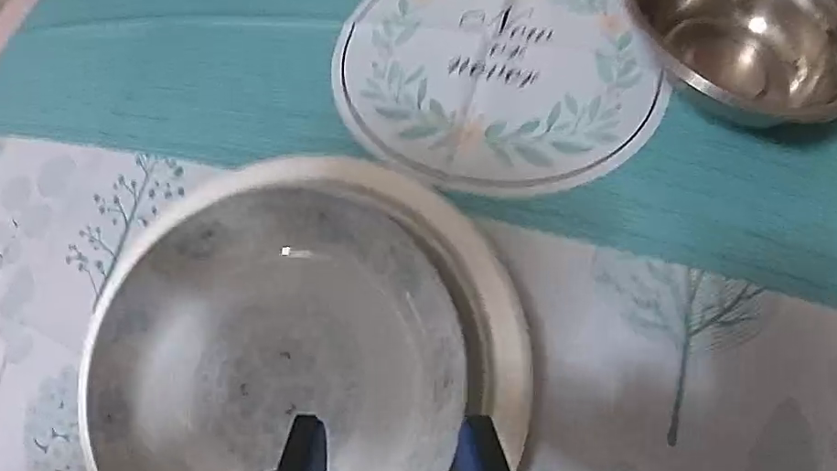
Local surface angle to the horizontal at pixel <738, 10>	46 degrees
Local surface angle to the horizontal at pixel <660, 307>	0 degrees
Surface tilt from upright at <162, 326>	60 degrees
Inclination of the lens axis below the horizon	64 degrees
